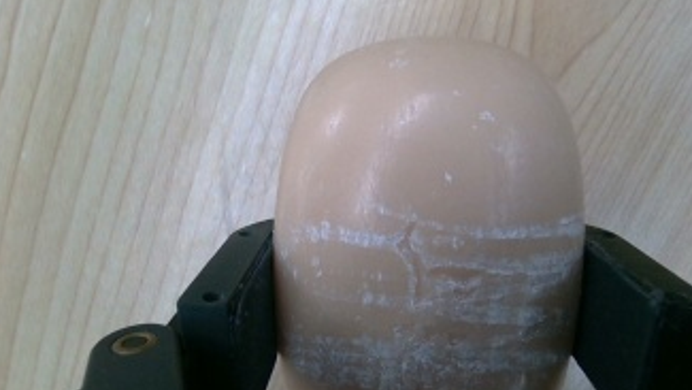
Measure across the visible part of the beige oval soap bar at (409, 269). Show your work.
Physical size ≈ 5.6 cm
Edges: (275, 269), (580, 269)
Size in pixels = 580 − 275 = 305 px
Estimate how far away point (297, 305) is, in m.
0.08
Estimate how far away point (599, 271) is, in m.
0.08
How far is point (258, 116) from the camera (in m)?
0.12
